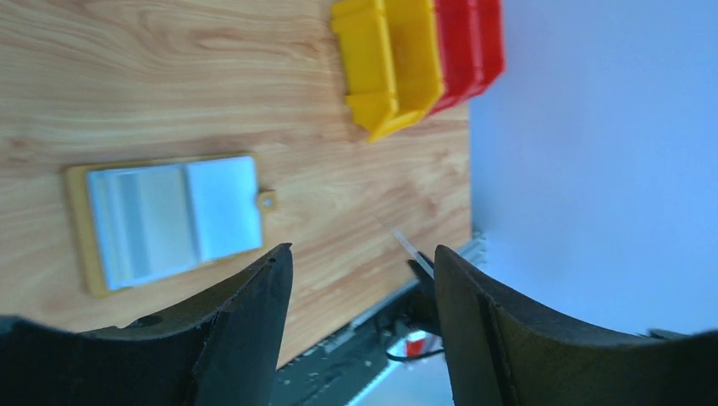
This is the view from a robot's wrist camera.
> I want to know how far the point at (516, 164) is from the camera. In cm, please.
77.0 centimeters
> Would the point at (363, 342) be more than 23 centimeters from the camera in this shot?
Yes
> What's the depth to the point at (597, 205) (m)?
0.692 meters
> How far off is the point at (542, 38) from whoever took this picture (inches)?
26.8 inches
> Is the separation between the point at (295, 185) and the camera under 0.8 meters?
Yes
